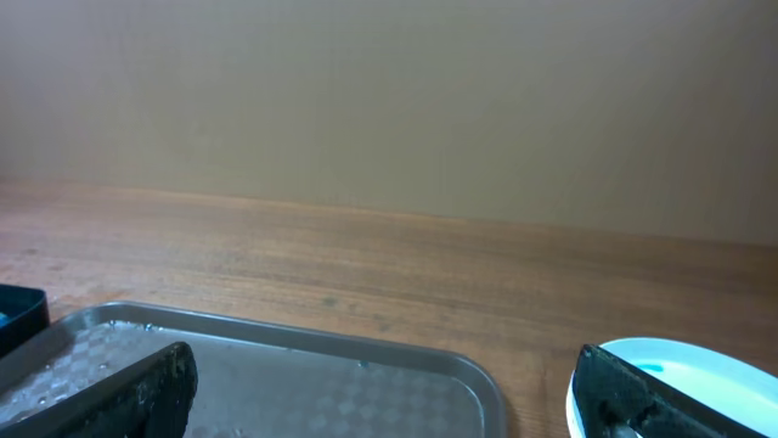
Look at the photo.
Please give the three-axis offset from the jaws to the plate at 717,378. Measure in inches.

Right 10.4 inches, down 6.9 inches and forward 6.3 inches

